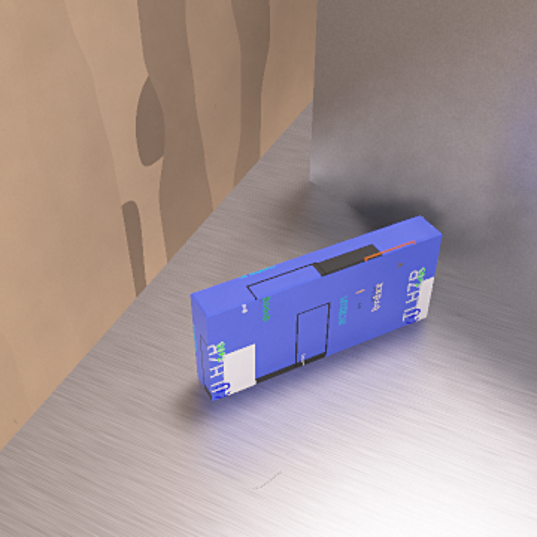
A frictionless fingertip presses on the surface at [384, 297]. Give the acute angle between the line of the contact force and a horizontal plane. about 0 degrees
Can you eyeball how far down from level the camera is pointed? about 40 degrees
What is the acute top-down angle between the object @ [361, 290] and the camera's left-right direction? about 28 degrees
